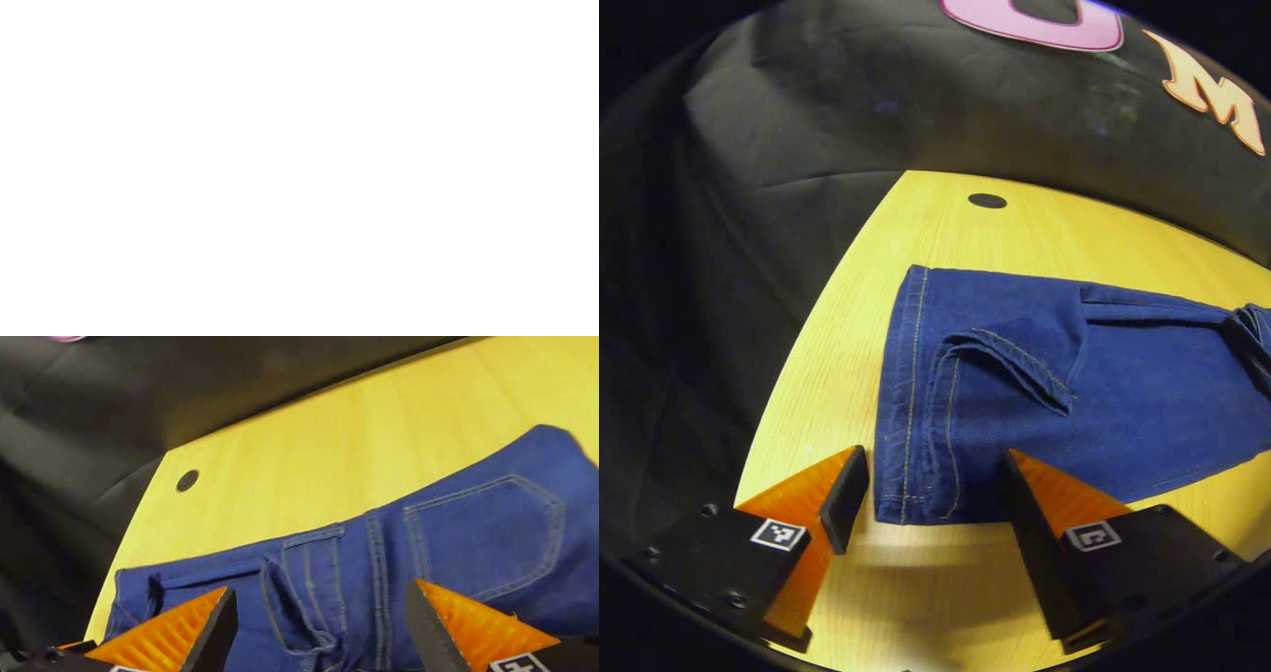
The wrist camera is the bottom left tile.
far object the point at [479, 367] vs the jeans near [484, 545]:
point at [479, 367]
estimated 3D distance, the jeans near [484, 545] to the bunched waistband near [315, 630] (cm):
16.6
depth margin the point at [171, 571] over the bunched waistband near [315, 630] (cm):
16.4
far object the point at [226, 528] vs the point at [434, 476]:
point at [226, 528]
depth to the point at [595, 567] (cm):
16.7
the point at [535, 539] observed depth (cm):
21.1
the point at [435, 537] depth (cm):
27.6
